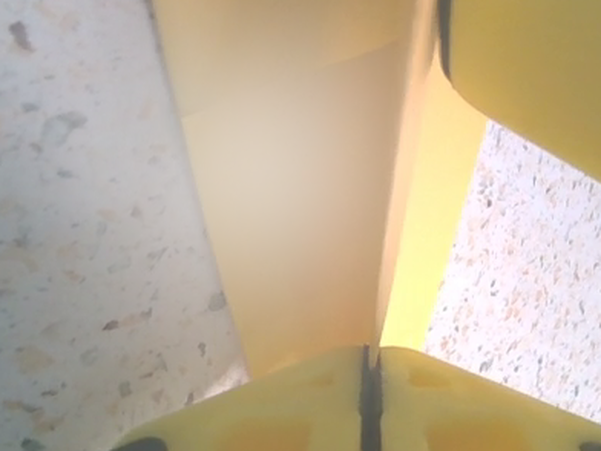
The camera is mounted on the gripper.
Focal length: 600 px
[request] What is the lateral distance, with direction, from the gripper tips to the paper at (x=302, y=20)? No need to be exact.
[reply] Left by 1 cm.
